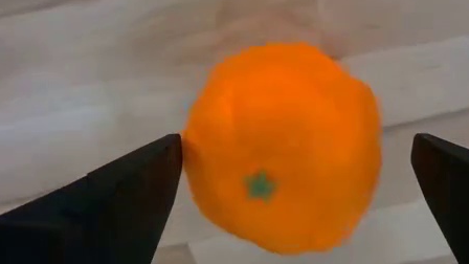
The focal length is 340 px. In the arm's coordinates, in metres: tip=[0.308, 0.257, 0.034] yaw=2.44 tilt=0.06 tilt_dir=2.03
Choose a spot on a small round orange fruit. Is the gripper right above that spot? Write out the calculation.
Small round orange fruit: at (281, 137)
Going straight down, the gripper lands at: (300, 146)
Error right in the image ~ -0.007 m
Error up in the image ~ 0.006 m
Image right, in the arm's axes = (cos(yaw), sin(yaw)) = (cos(2.44), sin(2.44)) = (-0.764, 0.645)
Image up, in the arm's axes = (-sin(yaw), cos(yaw)) = (-0.645, -0.764)
Move = error right * image right + error up * image up = -0.007 * (-0.764, 0.645) + 0.006 * (-0.645, -0.764) = (0.001, -0.009) m
Target = tip + move = (0.308, 0.257) + (0.001, -0.009) = (0.309, 0.248) m
Distance to move = sqrt(0.001**2 + (-0.009)**2) = 0.009 m
Lined up (within 0.02 m)? 0.009 < 0.02, so yes
